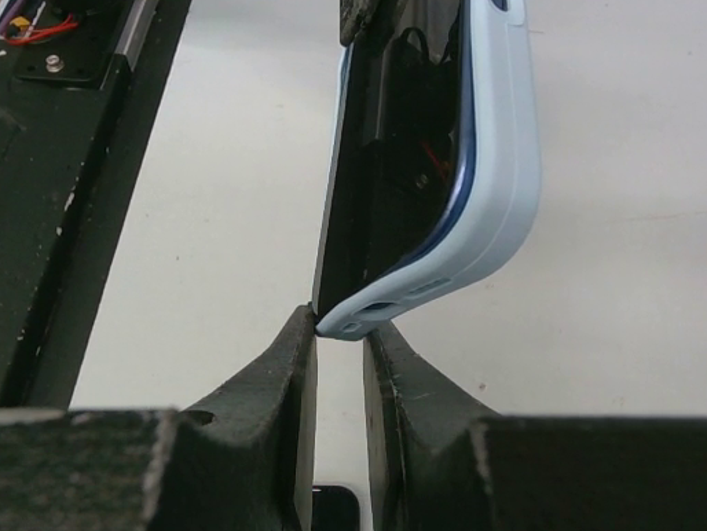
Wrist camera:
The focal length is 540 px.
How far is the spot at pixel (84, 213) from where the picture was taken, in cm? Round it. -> Looks like 38cm.
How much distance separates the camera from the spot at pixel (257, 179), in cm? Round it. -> Estimated at 39cm.
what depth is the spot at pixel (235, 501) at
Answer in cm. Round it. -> The spot at pixel (235, 501) sits about 5cm away.
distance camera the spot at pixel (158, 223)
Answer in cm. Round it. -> It's 37cm away.
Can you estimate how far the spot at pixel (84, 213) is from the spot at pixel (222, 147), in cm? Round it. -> Just about 11cm.
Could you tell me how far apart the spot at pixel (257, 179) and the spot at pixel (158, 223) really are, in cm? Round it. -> Looks like 8cm.
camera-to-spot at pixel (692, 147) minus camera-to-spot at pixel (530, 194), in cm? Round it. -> The spot at pixel (692, 147) sits 35cm further back.
